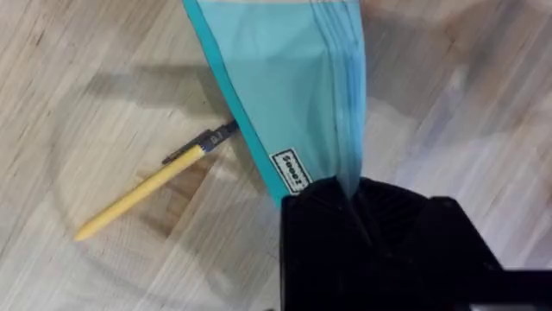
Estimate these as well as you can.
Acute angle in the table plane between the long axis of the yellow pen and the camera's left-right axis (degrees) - 35 degrees
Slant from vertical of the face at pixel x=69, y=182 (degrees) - 90 degrees
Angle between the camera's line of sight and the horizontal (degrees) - 77 degrees
